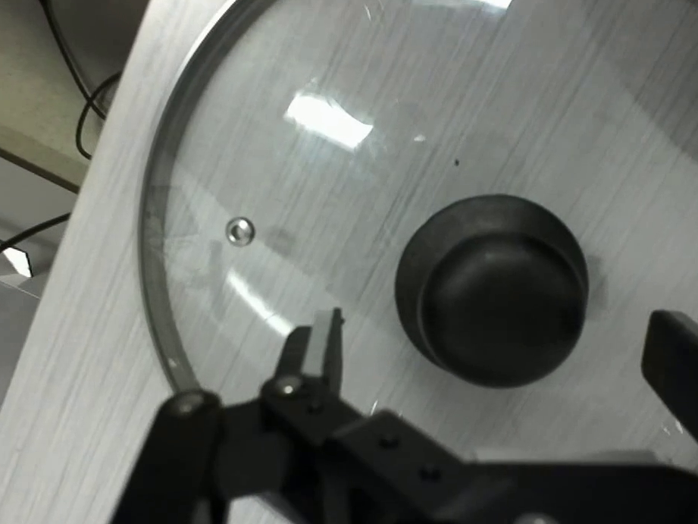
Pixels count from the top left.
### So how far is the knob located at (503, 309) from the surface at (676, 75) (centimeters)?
~10.7 centimeters

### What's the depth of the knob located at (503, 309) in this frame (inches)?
~5.8 inches

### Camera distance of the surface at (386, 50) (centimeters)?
~19.0 centimeters

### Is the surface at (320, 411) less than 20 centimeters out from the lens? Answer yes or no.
yes

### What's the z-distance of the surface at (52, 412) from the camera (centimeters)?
~23.5 centimeters

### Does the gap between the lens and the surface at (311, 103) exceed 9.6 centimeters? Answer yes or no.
yes

